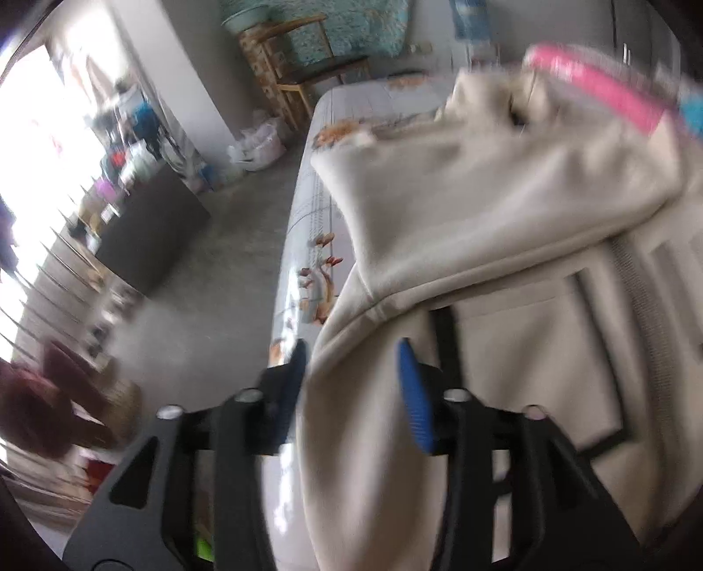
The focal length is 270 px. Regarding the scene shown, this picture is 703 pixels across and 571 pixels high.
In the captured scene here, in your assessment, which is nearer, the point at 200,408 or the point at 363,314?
the point at 363,314

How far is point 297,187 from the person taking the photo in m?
0.323

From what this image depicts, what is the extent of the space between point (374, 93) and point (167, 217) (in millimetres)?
1124

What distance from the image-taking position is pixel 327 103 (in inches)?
17.77

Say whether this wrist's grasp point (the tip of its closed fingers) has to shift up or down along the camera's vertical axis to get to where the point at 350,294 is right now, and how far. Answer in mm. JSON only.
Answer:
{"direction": "up", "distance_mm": 26}

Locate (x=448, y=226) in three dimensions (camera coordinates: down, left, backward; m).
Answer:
(-0.038, -0.067, -0.179)

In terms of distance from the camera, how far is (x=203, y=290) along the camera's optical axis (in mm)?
977

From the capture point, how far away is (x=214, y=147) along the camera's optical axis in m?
1.338

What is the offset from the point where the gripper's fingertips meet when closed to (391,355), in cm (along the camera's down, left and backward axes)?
(0.9, -2.2, -2.1)

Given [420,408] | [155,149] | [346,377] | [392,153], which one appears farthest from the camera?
[155,149]

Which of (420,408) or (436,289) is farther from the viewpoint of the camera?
(436,289)

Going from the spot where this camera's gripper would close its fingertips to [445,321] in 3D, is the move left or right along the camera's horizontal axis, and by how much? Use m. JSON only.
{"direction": "right", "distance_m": 0.057}

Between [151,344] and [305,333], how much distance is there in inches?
44.10

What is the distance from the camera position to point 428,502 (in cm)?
10.4

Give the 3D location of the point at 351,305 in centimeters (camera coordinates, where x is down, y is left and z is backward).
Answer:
(1.5, 0.1, -16.3)

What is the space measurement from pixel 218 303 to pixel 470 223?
0.954 m

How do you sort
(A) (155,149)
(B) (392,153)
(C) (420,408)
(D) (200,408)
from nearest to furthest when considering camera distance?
(C) (420,408)
(B) (392,153)
(D) (200,408)
(A) (155,149)

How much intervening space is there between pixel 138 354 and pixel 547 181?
4.604 ft

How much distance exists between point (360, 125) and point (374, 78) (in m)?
1.617

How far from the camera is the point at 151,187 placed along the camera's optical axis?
0.929 m

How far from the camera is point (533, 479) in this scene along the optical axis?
38 mm

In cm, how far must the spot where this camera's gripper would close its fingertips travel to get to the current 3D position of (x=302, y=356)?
3.2

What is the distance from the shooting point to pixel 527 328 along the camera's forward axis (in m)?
0.139

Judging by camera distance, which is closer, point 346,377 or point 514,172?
point 346,377

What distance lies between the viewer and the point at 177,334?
89.2 centimetres

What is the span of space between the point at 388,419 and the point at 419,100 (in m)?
0.454

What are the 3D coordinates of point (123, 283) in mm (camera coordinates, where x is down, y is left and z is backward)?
(17, 1218, -1046)
